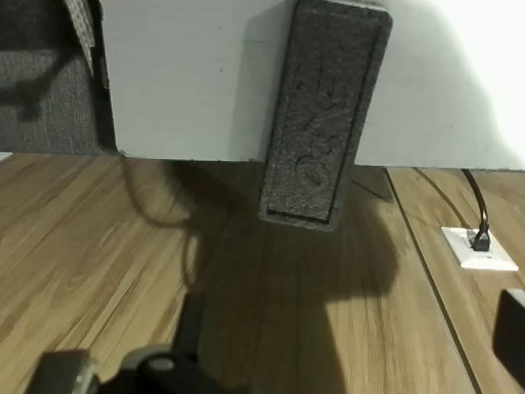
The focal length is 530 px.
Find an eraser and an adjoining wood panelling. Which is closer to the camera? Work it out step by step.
Eraser: at (320, 111), depth ~ 30.0 cm
Adjoining wood panelling: at (18, 233), depth ~ 90.1 cm
Depths: 30.0 < 90.1
Answer: eraser
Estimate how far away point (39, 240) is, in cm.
87.9
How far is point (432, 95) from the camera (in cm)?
30.9
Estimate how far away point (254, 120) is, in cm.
32.4
